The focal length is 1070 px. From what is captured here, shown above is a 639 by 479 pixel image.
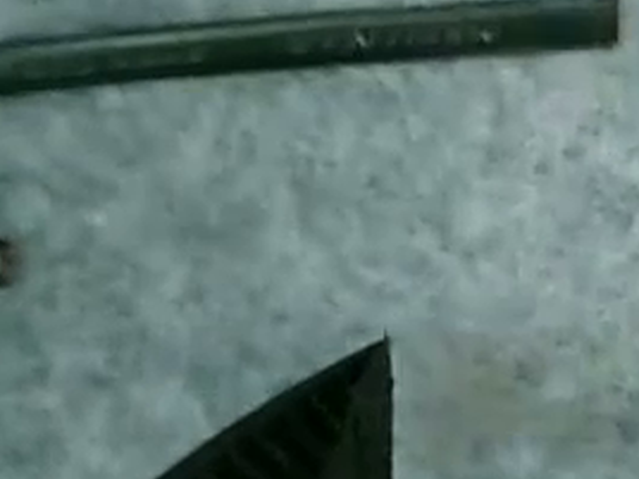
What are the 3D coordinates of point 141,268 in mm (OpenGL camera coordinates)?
(-21, -3, -129)

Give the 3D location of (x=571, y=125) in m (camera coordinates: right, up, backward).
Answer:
(0.027, 0.012, -0.115)

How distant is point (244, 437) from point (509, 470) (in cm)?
4.1

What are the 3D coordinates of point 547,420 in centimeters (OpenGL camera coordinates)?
(2.8, -2.3, -13.3)

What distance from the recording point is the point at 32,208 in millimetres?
126

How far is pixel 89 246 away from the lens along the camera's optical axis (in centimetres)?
12.8

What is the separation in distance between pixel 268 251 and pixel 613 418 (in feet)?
0.16

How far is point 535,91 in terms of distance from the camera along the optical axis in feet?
0.38

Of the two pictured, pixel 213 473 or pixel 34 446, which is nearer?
pixel 213 473

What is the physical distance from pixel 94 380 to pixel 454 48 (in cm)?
6.1

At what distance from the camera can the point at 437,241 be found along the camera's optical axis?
0.405ft

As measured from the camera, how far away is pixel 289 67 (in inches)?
4.54

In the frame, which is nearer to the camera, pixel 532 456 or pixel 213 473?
pixel 213 473

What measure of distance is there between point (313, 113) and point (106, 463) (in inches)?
2.19

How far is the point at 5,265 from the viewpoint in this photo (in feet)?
0.43

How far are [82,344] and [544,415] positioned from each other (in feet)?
0.19

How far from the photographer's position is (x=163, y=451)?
0.461 feet

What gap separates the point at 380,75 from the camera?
0.379 ft

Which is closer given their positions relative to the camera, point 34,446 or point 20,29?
point 20,29

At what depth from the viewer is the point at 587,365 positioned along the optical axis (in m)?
0.13

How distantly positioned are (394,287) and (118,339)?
0.04 m
